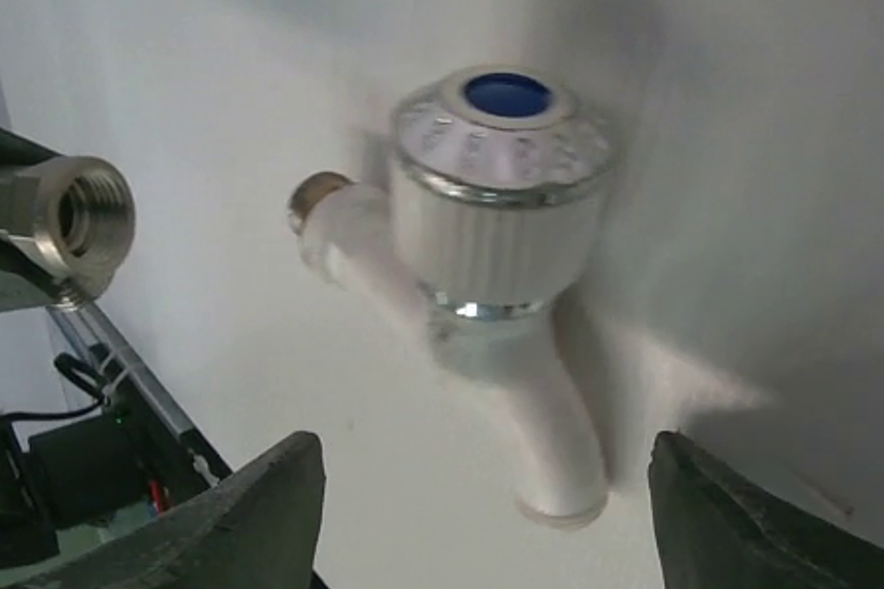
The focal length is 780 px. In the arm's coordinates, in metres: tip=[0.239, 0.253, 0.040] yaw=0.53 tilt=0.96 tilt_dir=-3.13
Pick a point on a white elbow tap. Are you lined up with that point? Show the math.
White elbow tap: pixel (485, 230)
Where the gripper would land if lowered vertically: (537, 423)
Offset right in the image ≈ 0.002 m
Offset up in the image ≈ 0.044 m
Image right, in the arm's axes = (cos(yaw), sin(yaw)) = (cos(0.53), sin(0.53)) = (0.863, 0.506)
Image up, in the arm's axes = (-sin(yaw), cos(yaw)) = (-0.506, 0.863)
Move = offset right × image right + offset up × image up = 0.002 × (0.863, 0.506) + 0.044 × (-0.506, 0.863) = (-0.021, 0.039) m
Target = tip + move = (0.239, 0.253) + (-0.021, 0.039) = (0.218, 0.292) m
Distance to move = √((-0.021)² + 0.039²) = 0.044 m
Lined up (within 0.02 m)? 0.044 ≥ 0.02, so no
